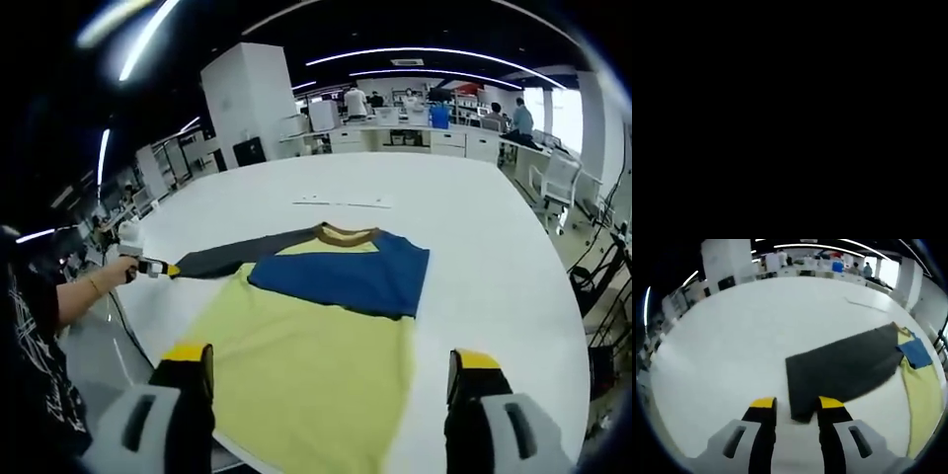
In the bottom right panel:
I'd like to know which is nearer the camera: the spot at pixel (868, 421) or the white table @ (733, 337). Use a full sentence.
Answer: Looking at the spot at pixel (868, 421) and the white table @ (733, 337), what sits nearer the lens is the spot at pixel (868, 421).
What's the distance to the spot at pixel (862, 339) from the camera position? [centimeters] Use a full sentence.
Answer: Measured from the camera, the spot at pixel (862, 339) is 18.9 cm away.
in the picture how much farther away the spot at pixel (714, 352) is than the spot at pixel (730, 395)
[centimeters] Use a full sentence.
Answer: Along the optical axis, the spot at pixel (714, 352) is offset behind the spot at pixel (730, 395) by 5.9 cm.
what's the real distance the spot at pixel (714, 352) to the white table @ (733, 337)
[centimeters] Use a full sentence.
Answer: The spot at pixel (714, 352) and the white table @ (733, 337) sit about 6.1 cm from each other.
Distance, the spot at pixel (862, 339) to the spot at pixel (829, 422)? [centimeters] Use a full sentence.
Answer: distance from the spot at pixel (862, 339) to the spot at pixel (829, 422) is roughly 19.4 cm
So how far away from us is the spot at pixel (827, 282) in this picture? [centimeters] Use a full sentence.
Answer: The camera is separated from the spot at pixel (827, 282) by 57.5 cm.
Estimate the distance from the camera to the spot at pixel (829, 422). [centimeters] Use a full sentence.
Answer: The spot at pixel (829, 422) has a depth from the camera of 6.2 cm.
